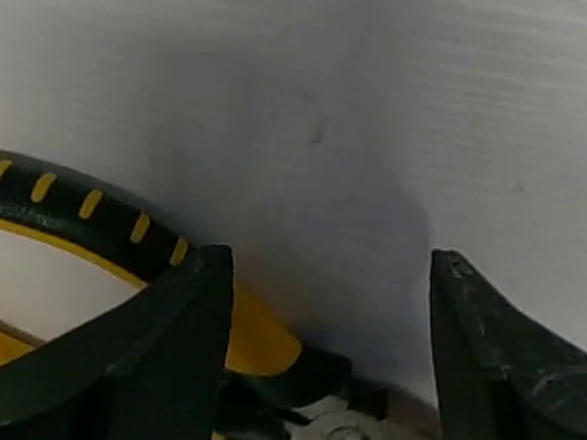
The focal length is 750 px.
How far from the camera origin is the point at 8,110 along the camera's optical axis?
0.149 meters

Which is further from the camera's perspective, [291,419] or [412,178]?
[291,419]

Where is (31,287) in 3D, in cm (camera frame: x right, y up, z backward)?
(-5.7, -1.5, -17.2)

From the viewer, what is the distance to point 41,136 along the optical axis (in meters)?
0.152

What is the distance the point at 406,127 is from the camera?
145 mm

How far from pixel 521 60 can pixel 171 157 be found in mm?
71

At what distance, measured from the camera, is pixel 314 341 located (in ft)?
0.573

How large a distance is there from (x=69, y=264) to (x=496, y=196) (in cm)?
9.3

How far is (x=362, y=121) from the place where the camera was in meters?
0.145

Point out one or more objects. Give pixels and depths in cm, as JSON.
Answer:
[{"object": "yellow handles", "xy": [64, 217], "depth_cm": 14.8}]

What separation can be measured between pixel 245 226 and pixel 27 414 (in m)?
0.091

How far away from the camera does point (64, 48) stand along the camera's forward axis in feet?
0.465

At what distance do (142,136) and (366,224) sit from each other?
1.92 inches

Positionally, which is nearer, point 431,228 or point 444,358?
point 444,358

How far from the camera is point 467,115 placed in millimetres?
143

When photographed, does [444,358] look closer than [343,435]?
Yes

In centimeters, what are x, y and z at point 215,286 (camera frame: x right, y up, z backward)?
(-1.4, -1.2, -13.7)

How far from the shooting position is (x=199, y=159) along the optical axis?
0.152m
